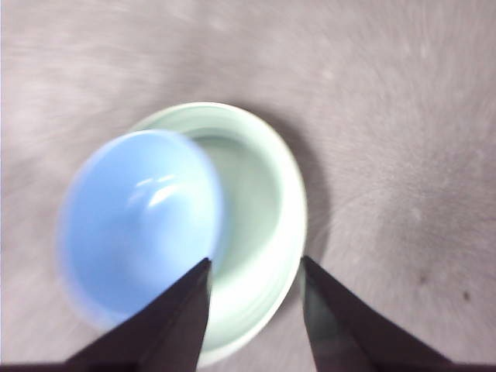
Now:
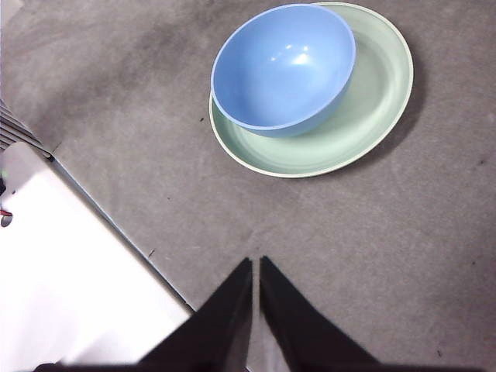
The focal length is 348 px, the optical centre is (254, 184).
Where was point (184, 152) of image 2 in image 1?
[74, 334]
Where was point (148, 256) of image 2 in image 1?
out of view
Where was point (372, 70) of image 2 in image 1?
[261, 175]
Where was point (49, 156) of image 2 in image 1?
out of view
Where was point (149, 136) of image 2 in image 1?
[33, 318]
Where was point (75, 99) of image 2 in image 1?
out of view
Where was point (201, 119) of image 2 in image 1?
hidden
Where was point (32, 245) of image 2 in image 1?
out of view
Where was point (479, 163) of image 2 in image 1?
[420, 283]
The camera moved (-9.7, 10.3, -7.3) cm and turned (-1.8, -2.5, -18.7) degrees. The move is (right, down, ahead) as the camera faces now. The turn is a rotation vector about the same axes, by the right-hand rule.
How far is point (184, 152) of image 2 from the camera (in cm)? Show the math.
In image 1: (74, 334)
Lens distortion: small
With the camera's turn undone = (74, 334) rotated by (1.8, 2.5, 18.7) degrees = (59, 257)
Parallax in x = 59 - 184 = -125 px
Pixels from centre = 59 - 254 = -195 px
Depth = (focal length * move right - pixels from centre * move ahead) / parallax = (348 * (-9.7) - (-195) * (-7.3)) / (-125) = (-3375.6 - 1423.5) / (-125) = -4799.1 / (-125) = 38.4 cm
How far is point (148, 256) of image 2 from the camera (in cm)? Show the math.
In image 1: out of view, so can't triangulate
Depth by eye ~ 35.6 cm
